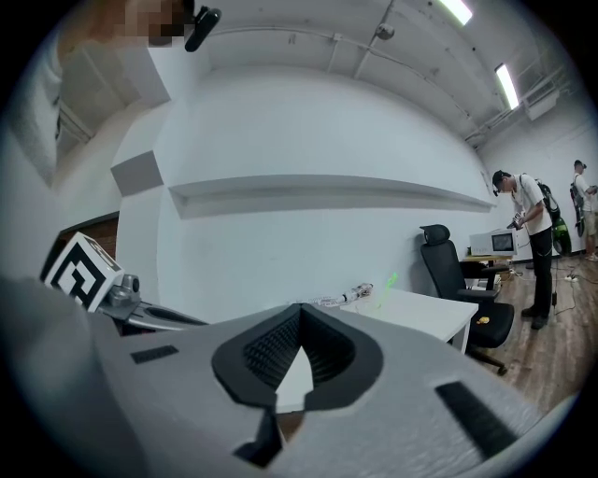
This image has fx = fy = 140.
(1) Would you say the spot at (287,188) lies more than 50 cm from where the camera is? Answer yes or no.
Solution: Yes.
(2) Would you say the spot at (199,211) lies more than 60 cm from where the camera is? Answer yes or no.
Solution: Yes.
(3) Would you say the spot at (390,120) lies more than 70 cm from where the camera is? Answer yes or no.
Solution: Yes.
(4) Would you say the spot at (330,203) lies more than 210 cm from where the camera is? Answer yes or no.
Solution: No.
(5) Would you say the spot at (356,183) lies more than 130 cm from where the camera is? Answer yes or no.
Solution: No.
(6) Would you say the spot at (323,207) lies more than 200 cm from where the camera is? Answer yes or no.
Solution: No.
